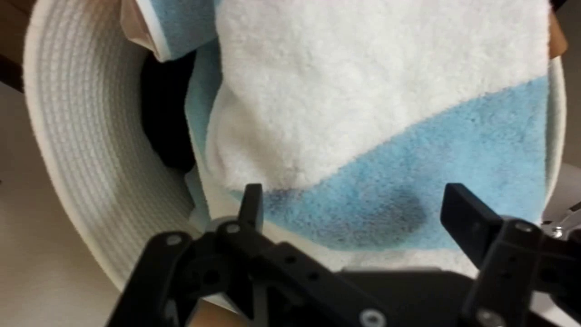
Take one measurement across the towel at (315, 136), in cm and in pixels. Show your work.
Real size ~ 25.2 cm
Opposite edges: (190, 136), (546, 136)
Apparent size = 546 - 190 = 356 px
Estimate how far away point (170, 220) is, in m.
0.366
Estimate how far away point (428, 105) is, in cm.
18.1
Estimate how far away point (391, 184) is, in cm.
17.8
